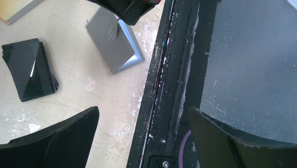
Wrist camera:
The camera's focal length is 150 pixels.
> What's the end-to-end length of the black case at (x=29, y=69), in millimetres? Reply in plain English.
The maximum extent of the black case at (x=29, y=69) is roughly 98 millimetres.
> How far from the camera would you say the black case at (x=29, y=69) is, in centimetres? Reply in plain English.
Looking through the camera, the black case at (x=29, y=69) is about 25.3 centimetres away.
